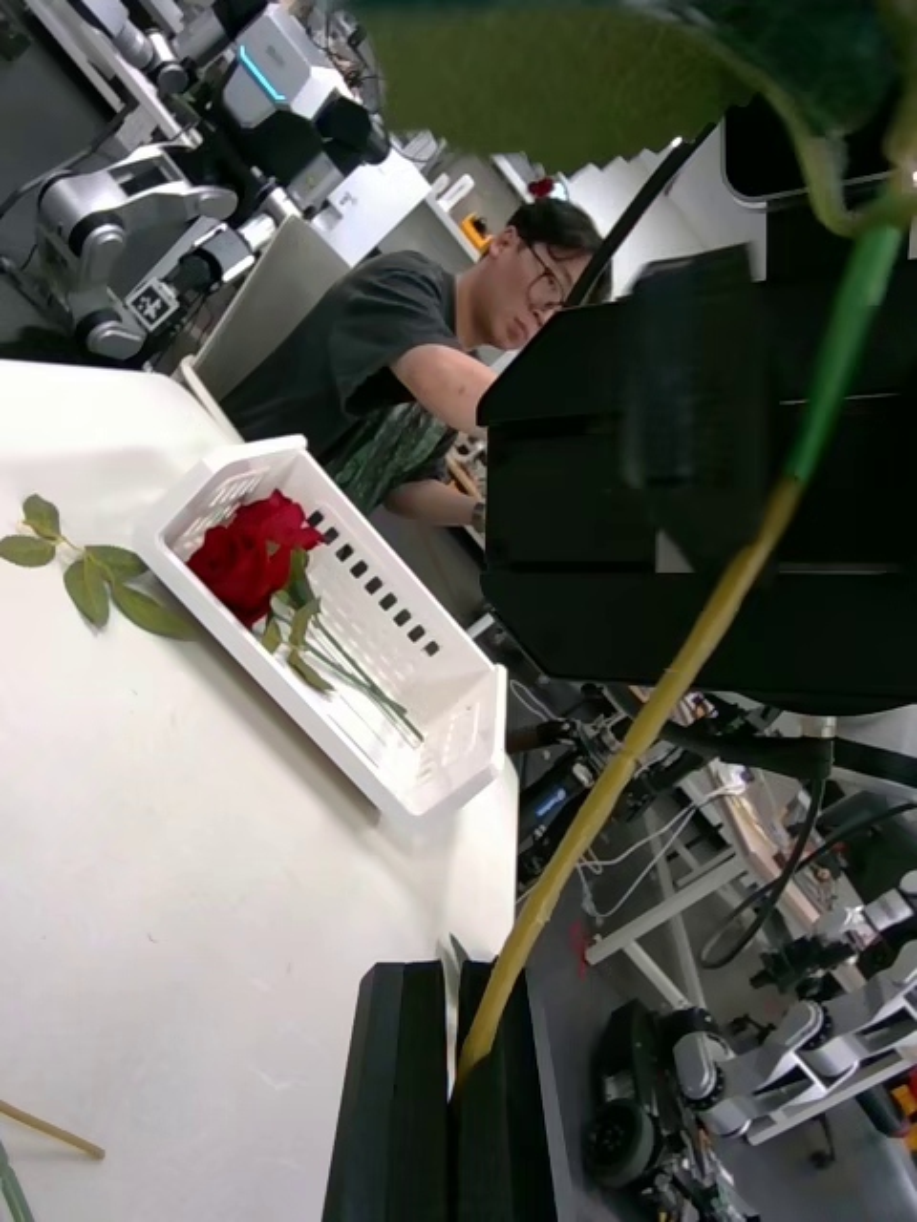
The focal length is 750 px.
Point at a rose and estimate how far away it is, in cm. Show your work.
Position in the image: (247, 562)
Endpoints: (229, 522), (287, 580)
Apparent size = √((287 - 229)² + (580 - 522)²) = 82 px
Actual size ≈ 7.1 cm
Distance = focal length × actual size / apparent size = 750 × 7.1 / 82 = 64.9 cm
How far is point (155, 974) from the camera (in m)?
0.394
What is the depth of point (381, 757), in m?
0.739
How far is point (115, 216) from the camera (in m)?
1.759
